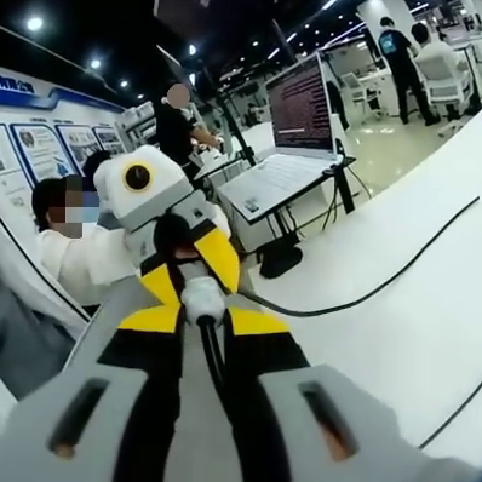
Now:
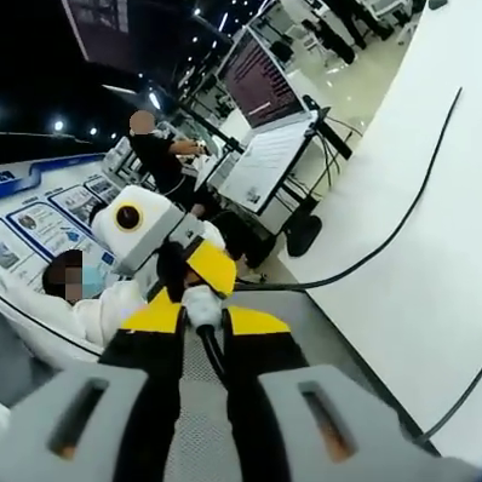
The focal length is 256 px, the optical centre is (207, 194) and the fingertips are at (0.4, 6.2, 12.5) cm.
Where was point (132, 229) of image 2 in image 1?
[138, 190]
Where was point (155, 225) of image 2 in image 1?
[162, 193]
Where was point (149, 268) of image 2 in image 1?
[145, 234]
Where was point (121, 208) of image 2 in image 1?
[134, 166]
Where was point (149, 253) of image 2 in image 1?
[148, 219]
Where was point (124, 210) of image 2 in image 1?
[136, 168]
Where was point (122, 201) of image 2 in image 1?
[138, 159]
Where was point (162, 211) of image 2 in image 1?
[172, 182]
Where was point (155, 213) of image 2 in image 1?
[165, 182]
